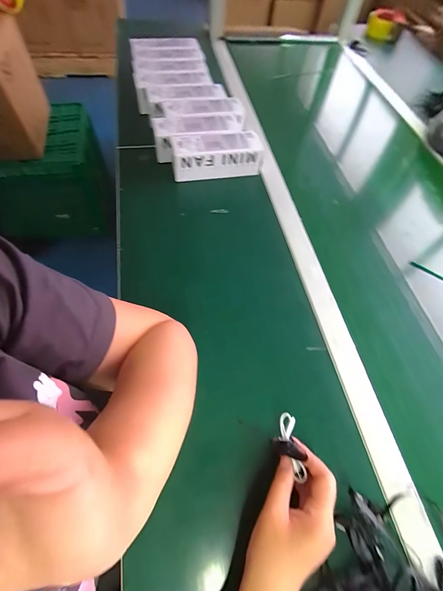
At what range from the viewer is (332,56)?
1.009m

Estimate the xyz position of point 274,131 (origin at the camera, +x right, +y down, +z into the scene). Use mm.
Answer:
(252, -774, 1329)

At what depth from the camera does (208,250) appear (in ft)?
1.844

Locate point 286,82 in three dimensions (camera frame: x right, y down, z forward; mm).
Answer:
(253, -829, 1097)

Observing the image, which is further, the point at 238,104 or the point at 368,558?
the point at 238,104

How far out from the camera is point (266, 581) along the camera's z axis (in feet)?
0.794

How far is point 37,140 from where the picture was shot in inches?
44.08

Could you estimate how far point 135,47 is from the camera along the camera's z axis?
0.731 meters

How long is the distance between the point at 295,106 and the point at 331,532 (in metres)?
1.407

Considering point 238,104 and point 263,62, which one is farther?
point 263,62

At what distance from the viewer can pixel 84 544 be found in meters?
0.107

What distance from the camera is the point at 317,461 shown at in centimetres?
29.5

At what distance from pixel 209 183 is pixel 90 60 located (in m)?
2.261

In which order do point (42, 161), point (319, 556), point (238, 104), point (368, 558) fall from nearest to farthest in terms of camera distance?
point (319, 556), point (368, 558), point (238, 104), point (42, 161)

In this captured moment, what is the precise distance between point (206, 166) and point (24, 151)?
0.987 metres

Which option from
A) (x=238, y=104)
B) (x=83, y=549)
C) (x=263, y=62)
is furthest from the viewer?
(x=263, y=62)

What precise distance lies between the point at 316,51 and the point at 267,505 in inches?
51.48

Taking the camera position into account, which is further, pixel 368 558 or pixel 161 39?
pixel 161 39

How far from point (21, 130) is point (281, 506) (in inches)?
55.39

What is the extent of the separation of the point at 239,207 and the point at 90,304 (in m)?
0.365

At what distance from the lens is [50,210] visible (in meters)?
1.256

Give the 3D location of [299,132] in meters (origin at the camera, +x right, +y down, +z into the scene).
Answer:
(0.362, -0.759, 1.309)

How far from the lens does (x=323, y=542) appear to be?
25.2 centimetres
